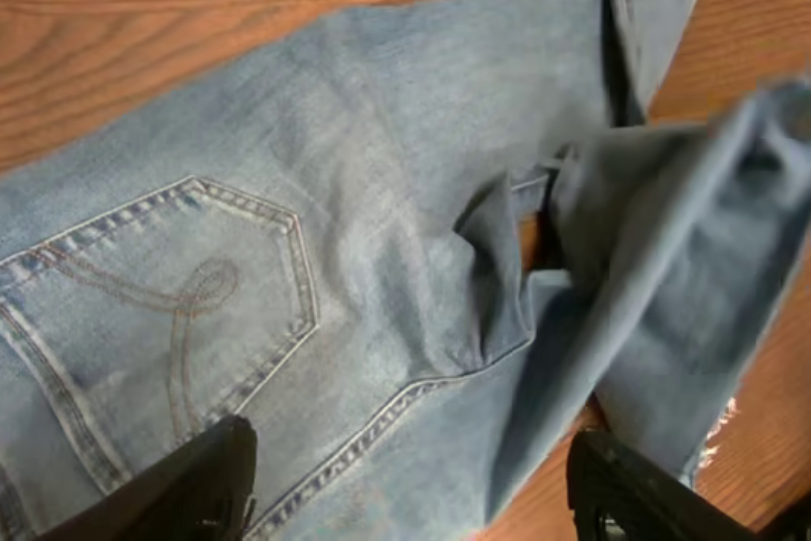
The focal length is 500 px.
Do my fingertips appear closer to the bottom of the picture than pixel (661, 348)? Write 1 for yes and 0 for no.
1
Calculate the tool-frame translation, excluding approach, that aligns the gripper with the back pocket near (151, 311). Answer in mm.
Left by 143mm, down by 64mm
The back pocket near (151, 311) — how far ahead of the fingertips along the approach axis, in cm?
Roughly 15.6cm
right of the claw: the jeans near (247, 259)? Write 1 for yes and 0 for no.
0
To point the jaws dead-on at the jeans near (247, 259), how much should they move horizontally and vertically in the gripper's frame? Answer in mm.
Left by 99mm, down by 48mm
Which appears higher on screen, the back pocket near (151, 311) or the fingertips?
The back pocket near (151, 311)
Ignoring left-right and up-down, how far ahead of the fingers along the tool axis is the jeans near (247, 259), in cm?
Roughly 18.7cm
